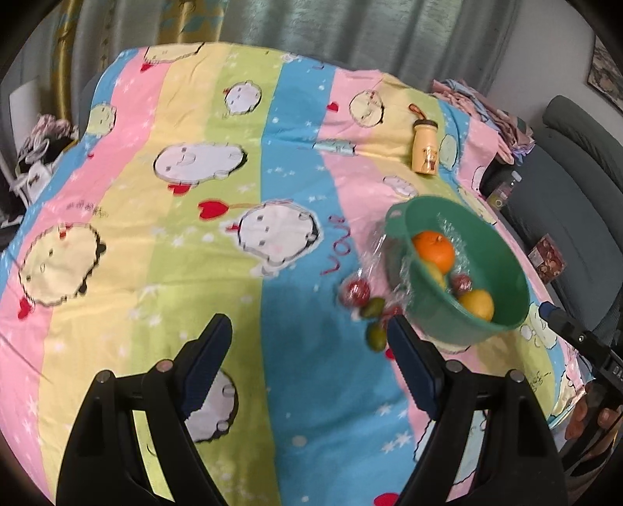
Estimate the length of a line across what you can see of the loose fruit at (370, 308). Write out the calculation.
Physical size: about 2.5 cm
Edge pixels: (359, 308), (384, 308)
Apparent size = 384 - 359 = 25 px
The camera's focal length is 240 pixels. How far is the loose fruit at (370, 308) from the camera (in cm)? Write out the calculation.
Distance = focal length * physical size / apparent size = 240 * 2.5 / 25 = 24.0 cm
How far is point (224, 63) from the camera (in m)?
0.35
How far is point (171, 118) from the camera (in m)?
0.37
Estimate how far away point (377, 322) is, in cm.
22.2
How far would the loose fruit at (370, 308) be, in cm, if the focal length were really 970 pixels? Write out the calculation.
Distance = focal length * physical size / apparent size = 970 * 2.5 / 25 = 97.0 cm
